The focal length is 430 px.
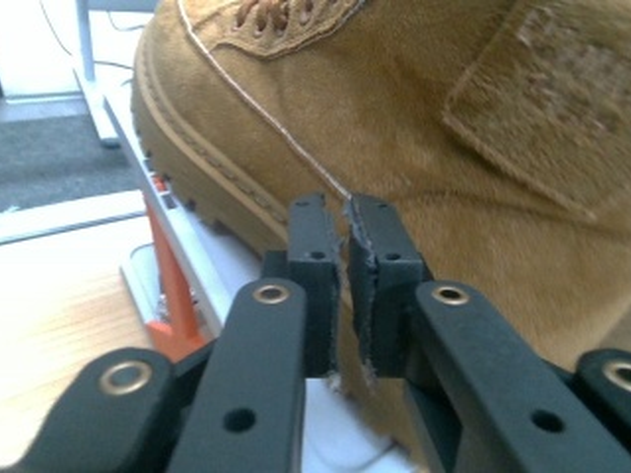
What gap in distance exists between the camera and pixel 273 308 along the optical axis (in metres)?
0.072

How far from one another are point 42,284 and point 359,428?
29.4 centimetres

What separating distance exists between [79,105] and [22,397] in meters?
1.395

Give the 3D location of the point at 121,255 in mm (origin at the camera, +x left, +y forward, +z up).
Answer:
(168, 367, -16)

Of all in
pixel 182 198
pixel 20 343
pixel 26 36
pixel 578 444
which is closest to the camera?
pixel 578 444

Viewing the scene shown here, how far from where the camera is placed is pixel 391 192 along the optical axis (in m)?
0.139

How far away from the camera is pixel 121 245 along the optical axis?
0.374 metres

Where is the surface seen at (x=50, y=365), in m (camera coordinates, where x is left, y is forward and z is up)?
(0.185, 0.294, -0.090)

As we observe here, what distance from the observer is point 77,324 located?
1.043ft

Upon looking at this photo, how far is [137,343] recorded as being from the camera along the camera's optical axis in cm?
32.1

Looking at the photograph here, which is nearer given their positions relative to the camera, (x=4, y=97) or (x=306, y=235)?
(x=306, y=235)

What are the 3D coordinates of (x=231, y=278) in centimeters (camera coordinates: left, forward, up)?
(3.3, 16.7, -1.7)

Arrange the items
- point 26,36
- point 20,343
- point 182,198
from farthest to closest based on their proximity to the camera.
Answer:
point 26,36
point 20,343
point 182,198

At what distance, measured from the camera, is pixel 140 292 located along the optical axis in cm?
33.9

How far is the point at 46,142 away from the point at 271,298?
1461 mm

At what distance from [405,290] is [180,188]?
124mm

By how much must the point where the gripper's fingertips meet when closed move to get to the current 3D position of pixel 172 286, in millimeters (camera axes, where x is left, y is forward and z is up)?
(76, 109, -30)

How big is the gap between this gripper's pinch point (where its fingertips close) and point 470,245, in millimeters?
49

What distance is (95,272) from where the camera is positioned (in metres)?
0.349

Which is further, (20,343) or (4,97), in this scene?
(4,97)

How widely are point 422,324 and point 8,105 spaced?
1.640 metres

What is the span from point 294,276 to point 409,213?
0.064 metres

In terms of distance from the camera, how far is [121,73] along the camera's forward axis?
5.234 ft

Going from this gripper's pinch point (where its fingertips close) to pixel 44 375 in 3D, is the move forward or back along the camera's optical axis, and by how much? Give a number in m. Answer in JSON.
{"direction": "forward", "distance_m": 0.181}

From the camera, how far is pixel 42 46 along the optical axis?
61.57 inches

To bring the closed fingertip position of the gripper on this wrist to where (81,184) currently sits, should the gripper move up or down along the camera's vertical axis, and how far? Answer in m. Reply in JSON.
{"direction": "up", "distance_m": 0.144}

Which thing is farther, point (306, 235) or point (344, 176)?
point (344, 176)
